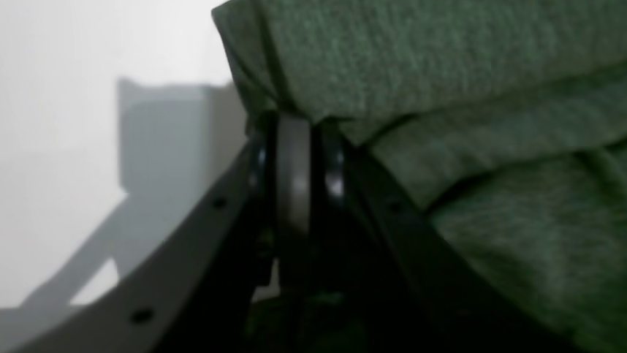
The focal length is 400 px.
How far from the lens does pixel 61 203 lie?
0.127 meters

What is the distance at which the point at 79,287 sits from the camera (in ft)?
0.442

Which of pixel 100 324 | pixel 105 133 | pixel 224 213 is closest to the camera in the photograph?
pixel 100 324

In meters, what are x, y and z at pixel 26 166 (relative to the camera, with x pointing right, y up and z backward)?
(-0.090, 0.003, -0.123)

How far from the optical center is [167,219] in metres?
0.135

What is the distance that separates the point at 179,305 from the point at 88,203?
0.297 ft

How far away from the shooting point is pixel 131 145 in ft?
0.420

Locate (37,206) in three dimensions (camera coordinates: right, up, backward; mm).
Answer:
(-88, -10, -126)

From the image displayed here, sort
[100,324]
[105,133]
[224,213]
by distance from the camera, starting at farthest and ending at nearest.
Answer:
[105,133], [224,213], [100,324]

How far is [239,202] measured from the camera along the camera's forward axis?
0.082 m

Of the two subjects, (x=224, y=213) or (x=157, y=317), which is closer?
(x=157, y=317)

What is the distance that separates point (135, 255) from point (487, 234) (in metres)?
0.114

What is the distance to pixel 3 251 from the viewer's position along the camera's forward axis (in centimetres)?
12.8

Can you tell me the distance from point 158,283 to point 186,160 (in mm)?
77

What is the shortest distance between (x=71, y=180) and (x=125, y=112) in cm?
2.8

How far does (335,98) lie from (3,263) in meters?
0.121

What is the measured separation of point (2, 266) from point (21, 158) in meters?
0.038

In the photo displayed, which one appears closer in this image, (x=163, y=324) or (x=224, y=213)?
(x=163, y=324)

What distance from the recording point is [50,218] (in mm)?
128

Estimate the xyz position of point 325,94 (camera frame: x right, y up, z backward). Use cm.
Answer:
(0.3, 2.2, -10.6)

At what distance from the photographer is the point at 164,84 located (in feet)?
0.409

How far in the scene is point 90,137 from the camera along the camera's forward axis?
0.125 m
